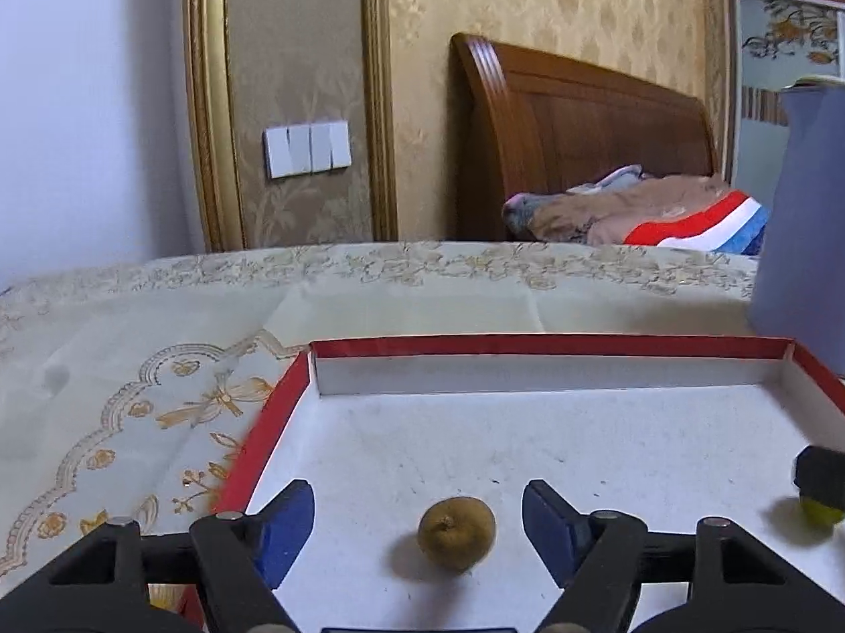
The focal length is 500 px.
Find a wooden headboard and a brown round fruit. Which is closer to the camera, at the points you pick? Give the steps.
Wooden headboard: pixel (556, 125), depth ≈ 121.5 cm
Brown round fruit: pixel (455, 536), depth ≈ 17.5 cm
Depths: 17.5 < 121.5
Closer: brown round fruit
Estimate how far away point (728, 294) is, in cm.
43.3
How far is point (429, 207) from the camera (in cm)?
114.6
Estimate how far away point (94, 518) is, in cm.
20.2
